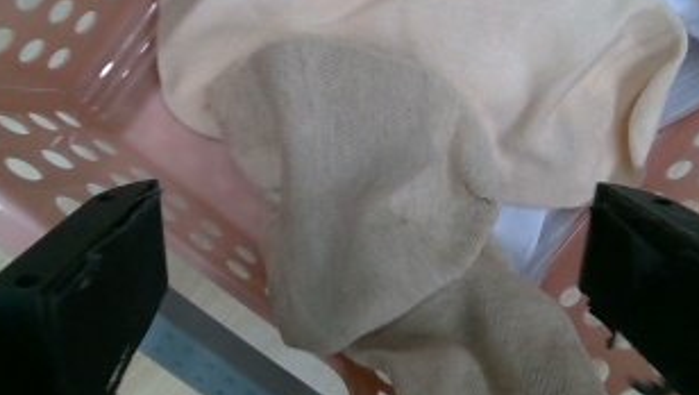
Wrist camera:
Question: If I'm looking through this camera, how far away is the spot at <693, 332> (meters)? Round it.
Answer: 0.07 m

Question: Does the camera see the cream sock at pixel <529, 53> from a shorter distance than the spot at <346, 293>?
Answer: No

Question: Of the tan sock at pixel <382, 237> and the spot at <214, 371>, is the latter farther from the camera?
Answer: No

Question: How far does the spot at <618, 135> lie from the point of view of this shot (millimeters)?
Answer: 177 mm

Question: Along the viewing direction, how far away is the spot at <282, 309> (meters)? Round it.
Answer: 0.14 m

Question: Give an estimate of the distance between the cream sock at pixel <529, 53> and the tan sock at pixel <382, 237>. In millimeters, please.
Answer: 81 mm

